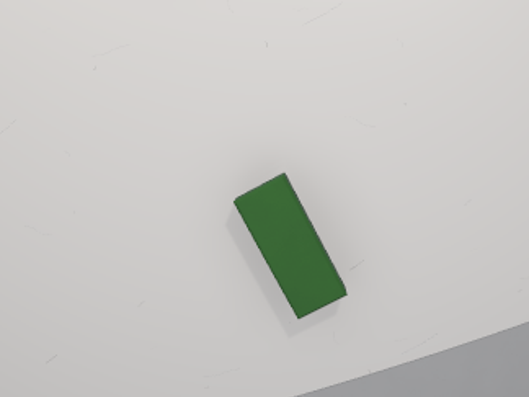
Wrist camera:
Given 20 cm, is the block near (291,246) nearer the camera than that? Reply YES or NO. NO.
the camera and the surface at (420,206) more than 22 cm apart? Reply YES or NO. YES.
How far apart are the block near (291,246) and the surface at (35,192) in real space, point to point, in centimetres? 15.9 cm.
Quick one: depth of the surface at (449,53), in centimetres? 32.2 cm.
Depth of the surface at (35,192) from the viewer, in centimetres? 34.6 cm.
